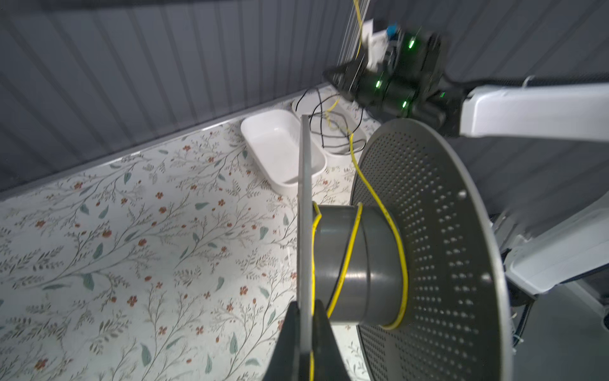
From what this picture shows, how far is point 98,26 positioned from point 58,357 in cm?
53.5

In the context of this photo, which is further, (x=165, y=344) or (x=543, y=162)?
(x=543, y=162)

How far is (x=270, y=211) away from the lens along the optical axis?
53.0 cm

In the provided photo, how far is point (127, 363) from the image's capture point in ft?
1.142

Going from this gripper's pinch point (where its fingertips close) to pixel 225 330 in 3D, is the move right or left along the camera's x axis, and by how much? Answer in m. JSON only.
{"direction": "left", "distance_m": 0.145}

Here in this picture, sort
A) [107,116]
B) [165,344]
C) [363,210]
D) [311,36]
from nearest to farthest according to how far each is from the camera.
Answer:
[363,210] → [165,344] → [107,116] → [311,36]

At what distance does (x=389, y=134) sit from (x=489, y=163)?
668 millimetres

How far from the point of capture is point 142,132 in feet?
1.896

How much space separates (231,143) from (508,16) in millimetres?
719

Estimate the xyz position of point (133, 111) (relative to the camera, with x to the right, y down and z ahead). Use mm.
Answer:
(-424, -184, 528)

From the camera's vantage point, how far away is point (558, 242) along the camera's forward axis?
31.0 cm

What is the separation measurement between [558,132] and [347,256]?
329 millimetres

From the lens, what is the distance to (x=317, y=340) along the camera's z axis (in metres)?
0.071

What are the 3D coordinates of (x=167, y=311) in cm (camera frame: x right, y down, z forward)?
(-25.2, 20.8, 39.2)

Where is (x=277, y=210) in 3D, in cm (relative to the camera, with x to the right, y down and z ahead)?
(-6.9, 4.5, 53.5)

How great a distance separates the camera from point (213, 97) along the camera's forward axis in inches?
24.98

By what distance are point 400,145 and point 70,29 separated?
584mm

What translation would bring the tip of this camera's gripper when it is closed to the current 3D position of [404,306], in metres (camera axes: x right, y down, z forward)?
(0.059, 0.012, 0.030)

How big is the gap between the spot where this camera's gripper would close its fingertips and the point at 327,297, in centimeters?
3.5

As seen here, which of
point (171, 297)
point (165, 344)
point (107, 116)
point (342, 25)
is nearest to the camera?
point (165, 344)

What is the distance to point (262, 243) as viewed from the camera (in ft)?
1.591

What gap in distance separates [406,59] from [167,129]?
62.3 cm

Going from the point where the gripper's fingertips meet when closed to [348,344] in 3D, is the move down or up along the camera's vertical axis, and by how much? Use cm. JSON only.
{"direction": "down", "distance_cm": 22.5}

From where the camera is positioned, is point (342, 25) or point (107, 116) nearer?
point (107, 116)

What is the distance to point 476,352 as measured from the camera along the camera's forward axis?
77 mm

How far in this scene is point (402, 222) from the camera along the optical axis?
13.4cm

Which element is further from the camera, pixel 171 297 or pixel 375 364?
pixel 171 297
